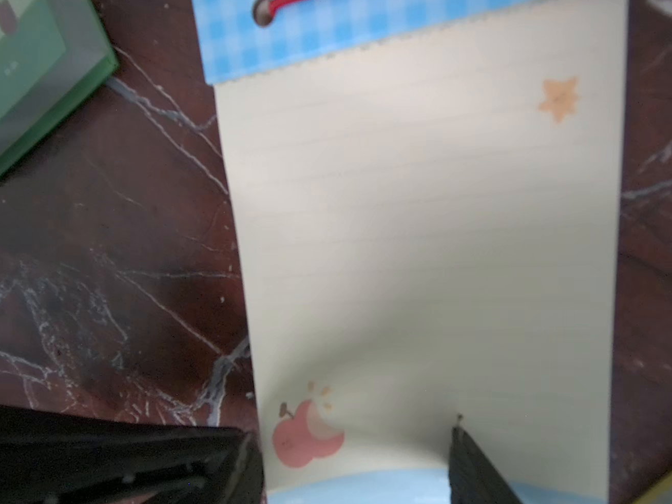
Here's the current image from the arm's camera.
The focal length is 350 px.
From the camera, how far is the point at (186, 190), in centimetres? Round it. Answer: 12 centimetres.
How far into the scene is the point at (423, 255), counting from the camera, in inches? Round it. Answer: 4 inches.
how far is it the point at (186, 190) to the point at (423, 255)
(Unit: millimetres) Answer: 85 millimetres.
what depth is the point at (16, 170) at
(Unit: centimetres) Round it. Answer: 15 centimetres.
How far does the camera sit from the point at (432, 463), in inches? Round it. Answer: 4 inches.
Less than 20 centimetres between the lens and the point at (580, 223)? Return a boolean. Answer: True
